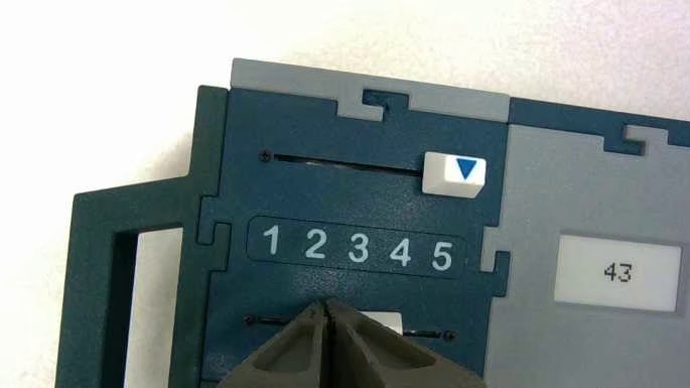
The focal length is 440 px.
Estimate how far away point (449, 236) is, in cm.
15.3
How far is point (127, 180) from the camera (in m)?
0.227
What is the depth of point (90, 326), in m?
0.144
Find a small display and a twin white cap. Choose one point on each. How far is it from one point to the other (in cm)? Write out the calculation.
Small display: at (618, 273), depth: about 16.0 cm
Twin white cap: at (453, 174), depth: about 13.7 cm
Offset in the image plane: about 7.7 cm
Depth offset = 16.0 - 13.7 = 2.3 cm
Distance = sqrt(offset in the image plane^2 + depth offset^2) = sqrt(7.7^2 + 2.3^2) = 8.0 cm
